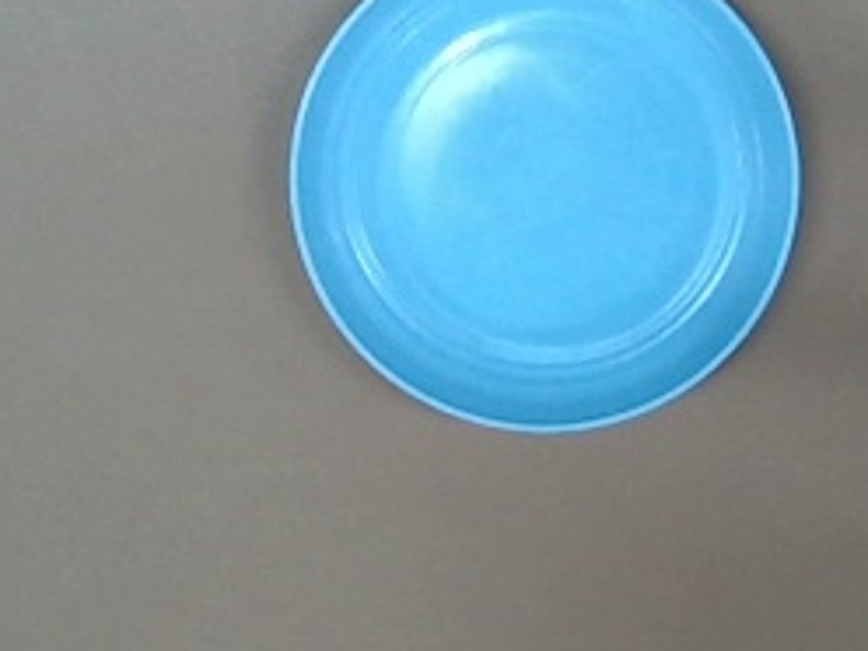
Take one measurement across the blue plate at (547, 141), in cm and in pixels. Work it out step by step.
Actual span ~ 19.8 cm
Edge pixels: (292, 178), (796, 178)
Span in the image = 796 - 292 = 504 px
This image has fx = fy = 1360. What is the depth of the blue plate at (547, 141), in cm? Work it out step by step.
Distance = focal length * actual span / span in the image = 1360 * 19.8 / 504 = 53.4 cm
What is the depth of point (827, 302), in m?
0.569
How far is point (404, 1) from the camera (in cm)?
52.8
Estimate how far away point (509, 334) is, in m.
0.562
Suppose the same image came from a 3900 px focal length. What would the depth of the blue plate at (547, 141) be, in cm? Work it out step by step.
Distance = focal length * actual span / span in the image = 3900 * 19.8 / 504 = 153.2 cm
